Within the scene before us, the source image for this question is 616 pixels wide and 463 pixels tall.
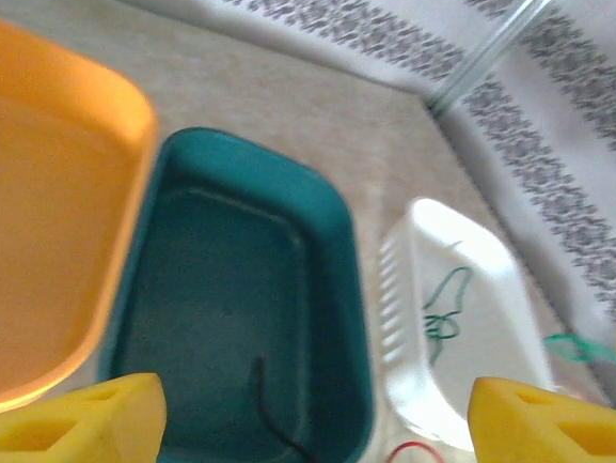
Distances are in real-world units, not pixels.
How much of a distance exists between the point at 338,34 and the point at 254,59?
0.502 feet

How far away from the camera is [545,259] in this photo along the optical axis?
67.5 centimetres

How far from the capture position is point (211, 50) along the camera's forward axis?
51.7 centimetres

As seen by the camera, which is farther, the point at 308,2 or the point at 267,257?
the point at 308,2

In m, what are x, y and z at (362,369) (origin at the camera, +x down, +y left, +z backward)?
(0.092, -0.036, -0.277)

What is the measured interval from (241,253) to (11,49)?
8.51 inches

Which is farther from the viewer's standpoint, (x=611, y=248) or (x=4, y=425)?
(x=611, y=248)

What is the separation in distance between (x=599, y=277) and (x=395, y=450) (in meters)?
0.48

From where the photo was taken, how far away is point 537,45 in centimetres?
69.5

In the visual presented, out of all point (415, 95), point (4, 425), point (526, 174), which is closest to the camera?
point (4, 425)

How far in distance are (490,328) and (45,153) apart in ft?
1.50

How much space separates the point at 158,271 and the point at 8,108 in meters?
0.17

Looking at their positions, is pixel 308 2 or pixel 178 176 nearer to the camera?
pixel 178 176

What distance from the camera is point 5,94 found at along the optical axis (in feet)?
1.02

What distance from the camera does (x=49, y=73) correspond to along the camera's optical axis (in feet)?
1.00

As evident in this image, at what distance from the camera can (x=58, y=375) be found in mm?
188

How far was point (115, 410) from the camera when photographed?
73 millimetres

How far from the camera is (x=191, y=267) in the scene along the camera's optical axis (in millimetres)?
323

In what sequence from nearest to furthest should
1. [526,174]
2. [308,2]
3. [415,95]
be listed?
[308,2], [526,174], [415,95]

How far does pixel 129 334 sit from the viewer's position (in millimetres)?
269

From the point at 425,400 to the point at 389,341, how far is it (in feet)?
0.24

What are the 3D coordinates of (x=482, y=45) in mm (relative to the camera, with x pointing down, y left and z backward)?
(-329, -309, -745)

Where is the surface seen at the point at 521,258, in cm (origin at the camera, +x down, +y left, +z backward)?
(4.5, -36.3, -70.4)
